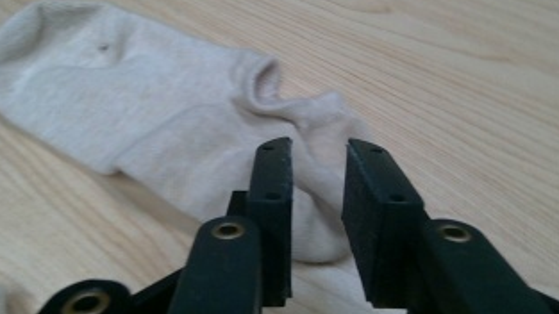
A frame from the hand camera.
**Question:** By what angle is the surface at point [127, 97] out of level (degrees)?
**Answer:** 3 deg

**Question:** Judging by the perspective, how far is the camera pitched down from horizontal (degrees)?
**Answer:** 58 deg

